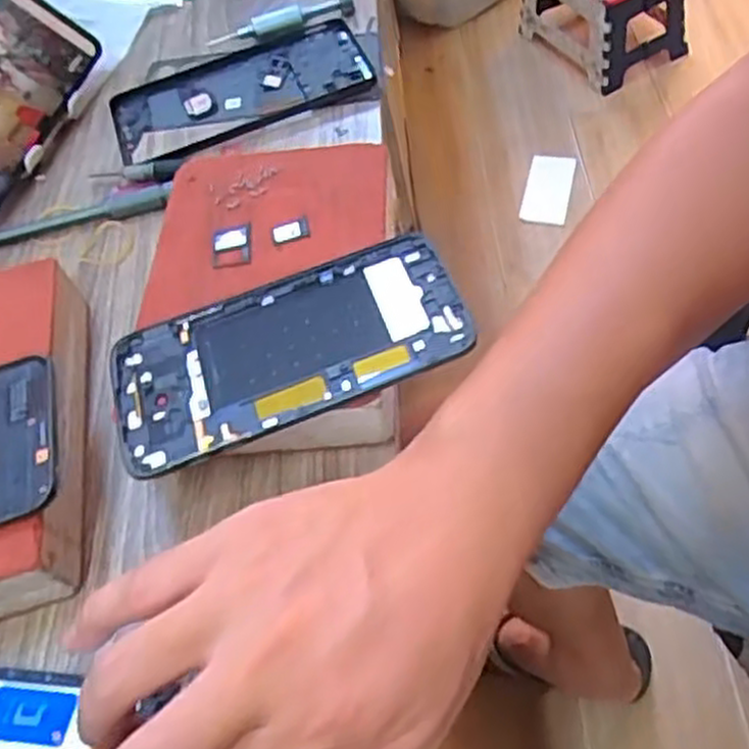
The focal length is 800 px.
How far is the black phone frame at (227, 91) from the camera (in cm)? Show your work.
Endpoints: (116, 137), (365, 51)
Actual size ≈ 17.4 cm
Size in the image = sqrt((365 - 116)^2 + (137 - 51)^2) = 263 px
Distance from the camera = focal length * actual size / size in the image = 800 * 17.4 / 263 = 52.9 cm
